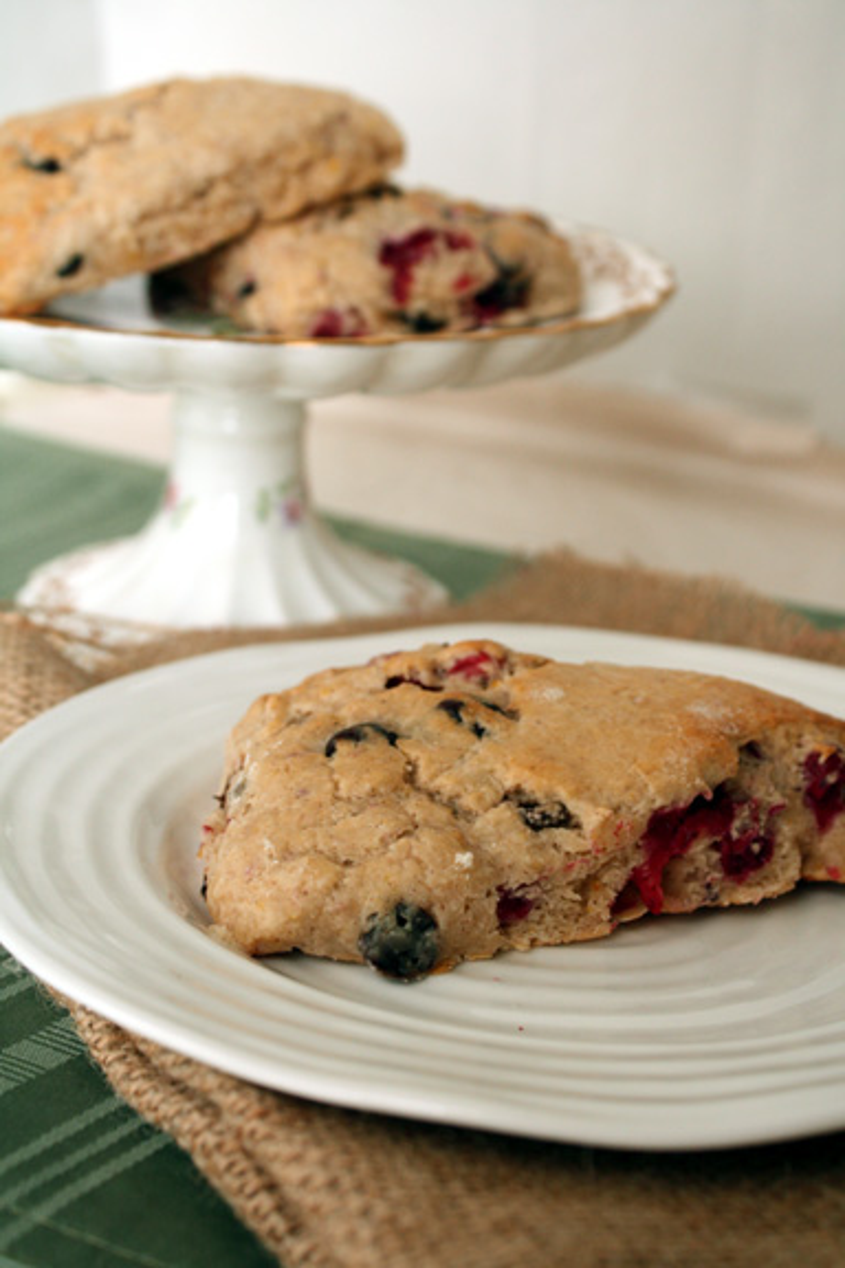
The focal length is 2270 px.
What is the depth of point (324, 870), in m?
0.38
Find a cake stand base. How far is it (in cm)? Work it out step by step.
Position in the image: (229, 538)
Opposite edges: (27, 582), (441, 586)
Size in pixels = √((441 - 27)² + (586 - 582)²) = 414 px
Actual size ≈ 10.4 cm
Distance = focal length · actual size / size in pixels = 2270 · 10.4 / 414 = 57.0 cm
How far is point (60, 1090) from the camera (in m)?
0.38
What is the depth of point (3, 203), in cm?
52.3
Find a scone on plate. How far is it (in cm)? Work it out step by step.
Position in the image: (381, 269)
Opposite edges: (152, 282), (575, 260)
Size in pixels = √((575 - 152)² + (282 - 260)²) = 424 px
Actual size ≈ 9.9 cm
Distance = focal length · actual size / size in pixels = 2270 · 9.9 / 424 = 53.0 cm
